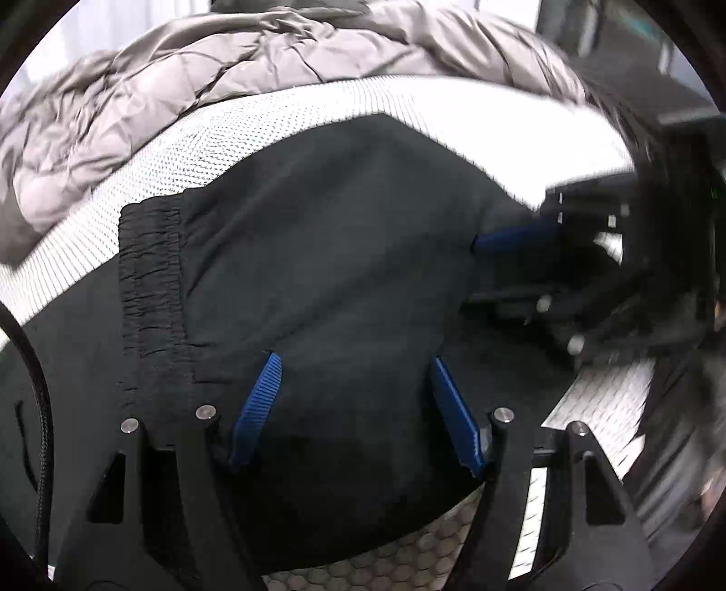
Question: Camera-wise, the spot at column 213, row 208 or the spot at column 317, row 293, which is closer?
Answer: spot at column 317, row 293

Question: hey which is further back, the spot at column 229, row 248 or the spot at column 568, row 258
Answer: spot at column 229, row 248

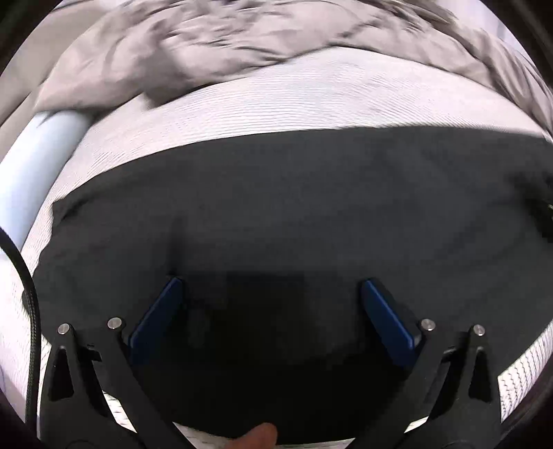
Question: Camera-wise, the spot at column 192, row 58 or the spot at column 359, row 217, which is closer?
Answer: spot at column 359, row 217

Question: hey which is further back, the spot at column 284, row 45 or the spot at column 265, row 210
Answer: spot at column 284, row 45

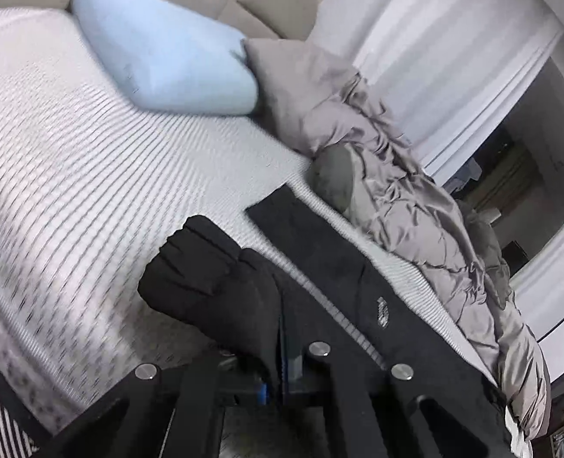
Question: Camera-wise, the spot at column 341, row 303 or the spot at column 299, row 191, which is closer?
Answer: spot at column 341, row 303

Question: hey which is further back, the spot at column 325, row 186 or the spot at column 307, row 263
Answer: spot at column 325, row 186

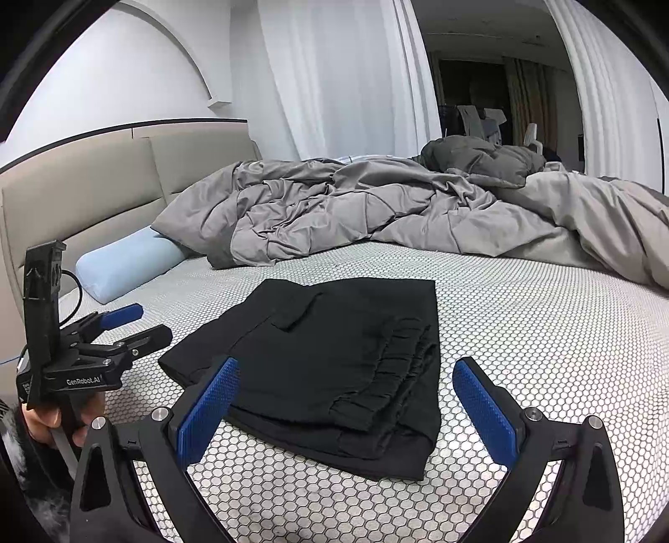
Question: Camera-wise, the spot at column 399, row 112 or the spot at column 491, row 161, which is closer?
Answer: spot at column 491, row 161

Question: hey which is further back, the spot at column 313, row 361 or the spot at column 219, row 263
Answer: spot at column 219, row 263

